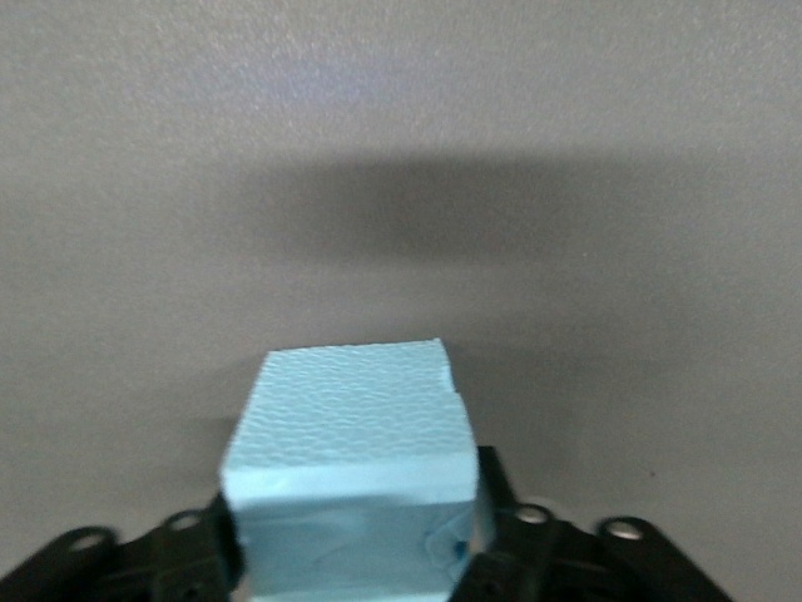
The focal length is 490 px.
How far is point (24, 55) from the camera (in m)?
0.126
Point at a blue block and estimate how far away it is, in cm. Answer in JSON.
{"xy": [348, 470], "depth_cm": 10.2}
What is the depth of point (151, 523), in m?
0.180
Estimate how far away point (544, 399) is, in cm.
16.9
